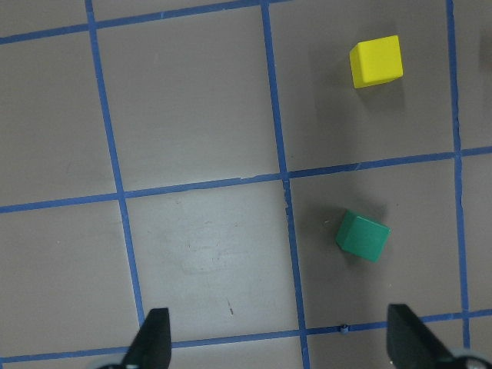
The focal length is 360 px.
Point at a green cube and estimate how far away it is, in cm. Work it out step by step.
Pixel: (361, 236)
Opposite edges: (354, 254), (369, 219)
Size in the image = sqrt((369 - 354)^2 + (254 - 219)^2) = 38 px
Physical size ≈ 4.9 cm
Depth = focal length * physical size / size in the image = 360 * 4.9 / 38 = 46.4 cm
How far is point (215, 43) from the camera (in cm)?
49.0
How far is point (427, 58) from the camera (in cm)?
48.3
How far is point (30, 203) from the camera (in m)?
0.528
